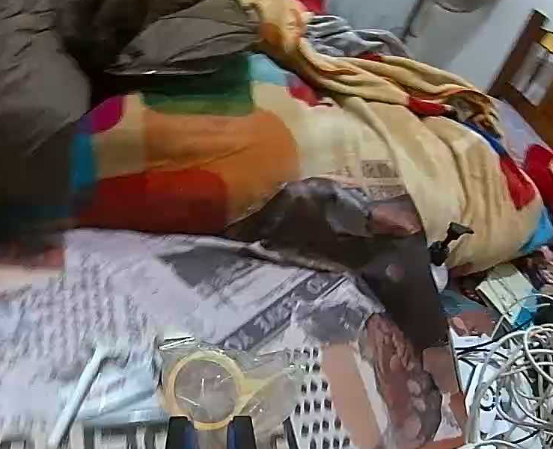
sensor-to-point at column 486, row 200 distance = 736 millimeters
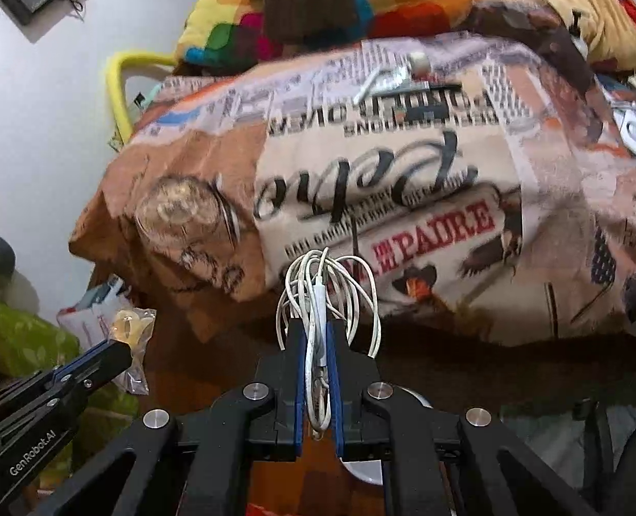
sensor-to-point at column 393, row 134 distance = 373 millimeters
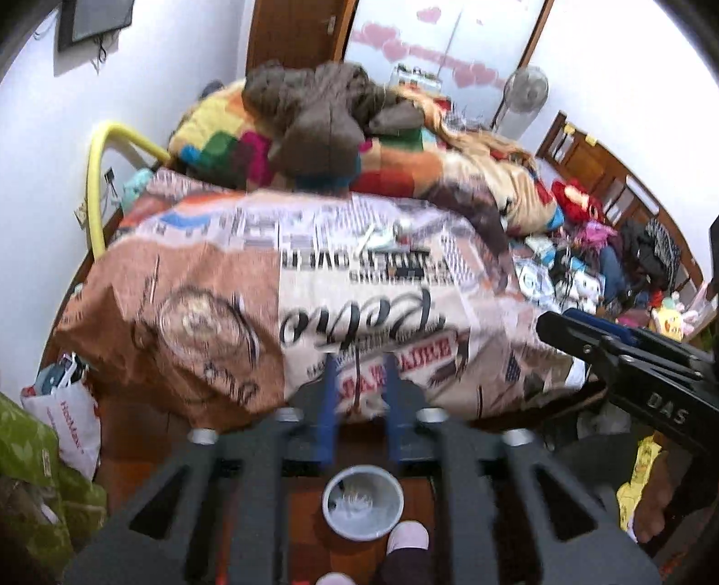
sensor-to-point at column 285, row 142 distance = 538 millimeters
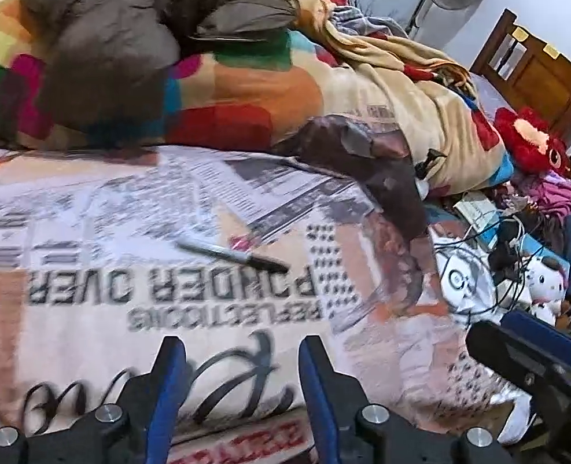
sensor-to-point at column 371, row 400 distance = 355 millimeters
